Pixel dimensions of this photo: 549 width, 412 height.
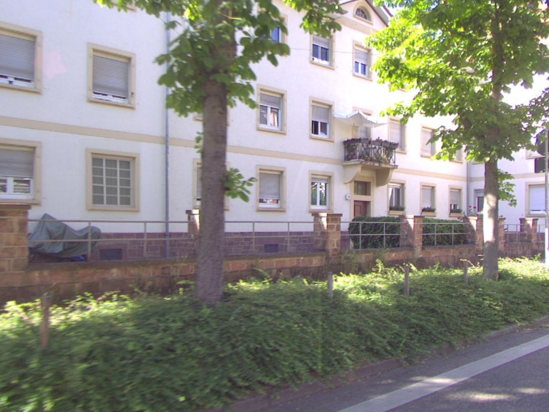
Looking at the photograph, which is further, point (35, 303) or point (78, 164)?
point (78, 164)

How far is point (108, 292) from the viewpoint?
8.10 m

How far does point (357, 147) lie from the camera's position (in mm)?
21514

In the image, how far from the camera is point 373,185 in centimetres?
2212

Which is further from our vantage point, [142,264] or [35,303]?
[142,264]

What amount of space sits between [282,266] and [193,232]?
2300 millimetres

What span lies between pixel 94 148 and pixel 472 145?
10.5 meters

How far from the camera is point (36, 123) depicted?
13004mm

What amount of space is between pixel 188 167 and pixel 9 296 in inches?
365

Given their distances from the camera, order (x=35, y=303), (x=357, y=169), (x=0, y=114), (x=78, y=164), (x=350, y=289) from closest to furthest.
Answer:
1. (x=350, y=289)
2. (x=35, y=303)
3. (x=0, y=114)
4. (x=78, y=164)
5. (x=357, y=169)

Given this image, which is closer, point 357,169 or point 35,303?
point 35,303

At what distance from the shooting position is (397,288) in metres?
6.39

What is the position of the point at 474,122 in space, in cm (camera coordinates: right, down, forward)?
(377, -151, 899)

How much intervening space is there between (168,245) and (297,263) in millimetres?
5861

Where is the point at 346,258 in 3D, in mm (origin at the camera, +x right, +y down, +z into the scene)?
(1843, 1298, 11974)

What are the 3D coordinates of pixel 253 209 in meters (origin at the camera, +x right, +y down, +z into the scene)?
(-0.79, 0.12, 17.70)

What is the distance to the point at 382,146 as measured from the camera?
73.8ft

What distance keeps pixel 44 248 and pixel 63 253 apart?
1.78ft

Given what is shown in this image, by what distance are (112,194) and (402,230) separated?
9.02m

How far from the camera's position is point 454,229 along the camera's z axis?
16038 mm

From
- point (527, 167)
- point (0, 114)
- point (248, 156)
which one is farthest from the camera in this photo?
point (527, 167)

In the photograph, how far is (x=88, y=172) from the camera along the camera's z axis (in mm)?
13881

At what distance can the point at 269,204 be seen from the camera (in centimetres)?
1841
